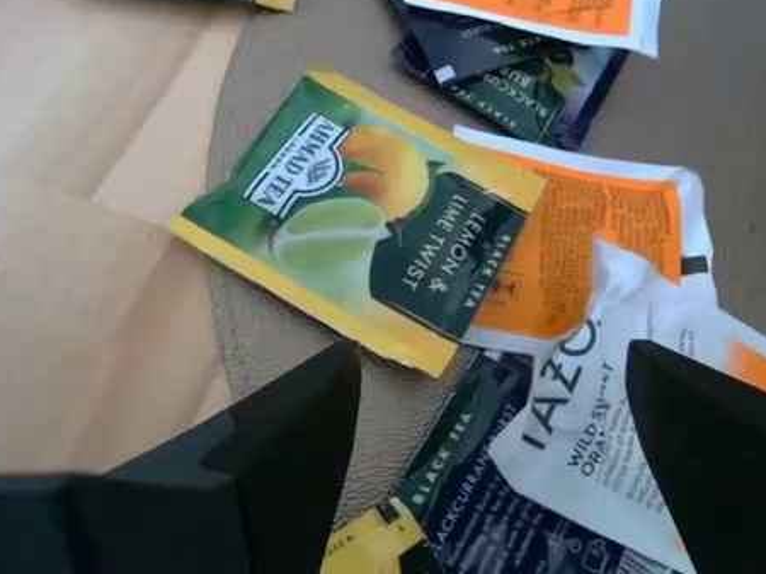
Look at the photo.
> Before grasping the orange packet at pixel (x=574, y=217), what lateral and vertical alignment move is needed, in centimeters? Return JSON. Count right and up as positive.
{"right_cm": 2.7, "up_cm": 1.5}
> Is the green-and-yellow lemon lime packet at pixel (x=361, y=217) right of the gripper or left of it? Return JSON.
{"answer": "left"}
> For pointing straight at the green-and-yellow lemon lime packet at pixel (x=361, y=217), is the needed shift up or down in the camera frame? Return JSON.
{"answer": "up"}
> How far ahead, along the approach direction, is the orange packet at pixel (x=574, y=217) from the gripper fingers, in centimeters? Return JSON.
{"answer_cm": 6.3}
> How far must you still advance to be level with the green-and-yellow lemon lime packet at pixel (x=361, y=217), in centimeters? Return JSON.
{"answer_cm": 4.4}
